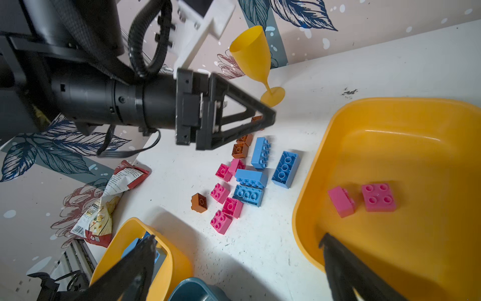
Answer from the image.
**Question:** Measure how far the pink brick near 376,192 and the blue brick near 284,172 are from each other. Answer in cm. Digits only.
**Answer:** 14.0

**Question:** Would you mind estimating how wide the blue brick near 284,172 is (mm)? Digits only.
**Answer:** 38

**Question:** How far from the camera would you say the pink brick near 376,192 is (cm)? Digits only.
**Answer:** 23.4

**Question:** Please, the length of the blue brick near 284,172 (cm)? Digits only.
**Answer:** 6.8

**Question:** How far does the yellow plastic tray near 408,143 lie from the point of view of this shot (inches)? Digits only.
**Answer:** 10.2

